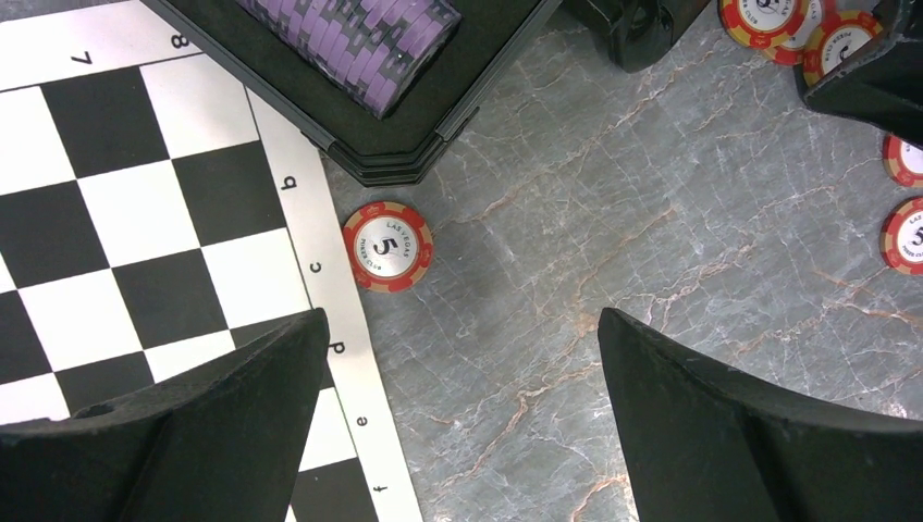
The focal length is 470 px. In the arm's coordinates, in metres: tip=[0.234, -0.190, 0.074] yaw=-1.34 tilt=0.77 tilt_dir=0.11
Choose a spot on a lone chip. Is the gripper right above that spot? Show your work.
Lone chip: at (388, 246)
Going straight down, the gripper lands at: (447, 286)
Offset right in the image ~ -0.026 m
Offset up in the image ~ 0.019 m
Image right, in the arm's axes = (cos(yaw), sin(yaw)) = (cos(-1.34), sin(-1.34)) = (0.229, -0.973)
Image up, in the arm's axes = (-sin(yaw), cos(yaw)) = (0.973, 0.229)
Move = offset right * image right + offset up * image up = -0.026 * (0.229, -0.973) + 0.019 * (0.973, 0.229) = (0.013, 0.030) m
Goal = tip + move = (0.234, -0.190) + (0.013, 0.030) = (0.247, -0.160) m
Distance to move = sqrt(0.013**2 + 0.030**2) = 0.033 m
Lined up (within 0.02 m)? 0.033 >= 0.02, so no
